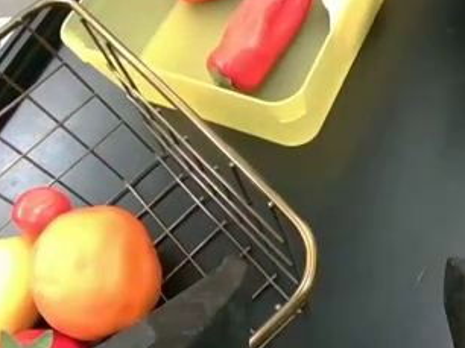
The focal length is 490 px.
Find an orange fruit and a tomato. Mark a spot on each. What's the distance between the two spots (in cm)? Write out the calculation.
Orange fruit: pixel (96, 275), depth ~ 25.8 cm
Tomato: pixel (43, 202), depth ~ 29.8 cm
Difference across the image ~ 6.2 cm
Depth difference = 29.8 - 25.8 = 4.0 cm
Distance = sqrt(difference across the image**2 + depth difference**2) = sqrt(6.2**2 + 4.0**2) = 7.4 cm
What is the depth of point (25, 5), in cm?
176.5
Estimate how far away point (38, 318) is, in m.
0.296
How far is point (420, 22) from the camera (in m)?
0.360
